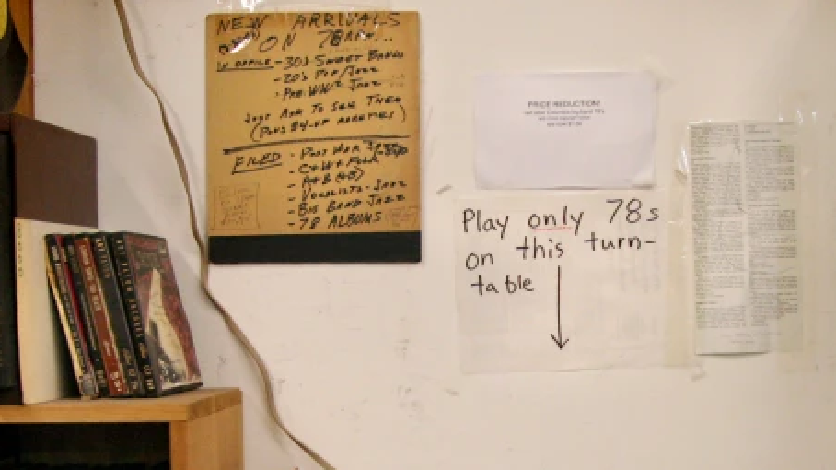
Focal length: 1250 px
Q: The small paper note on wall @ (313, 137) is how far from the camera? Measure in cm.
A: ~160 cm
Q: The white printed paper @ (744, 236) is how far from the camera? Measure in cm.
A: ~162 cm
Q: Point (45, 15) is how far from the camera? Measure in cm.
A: ~161 cm
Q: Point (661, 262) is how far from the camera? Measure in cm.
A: ~162 cm
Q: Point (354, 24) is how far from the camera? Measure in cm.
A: ~160 cm
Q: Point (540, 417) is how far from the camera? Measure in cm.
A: ~163 cm
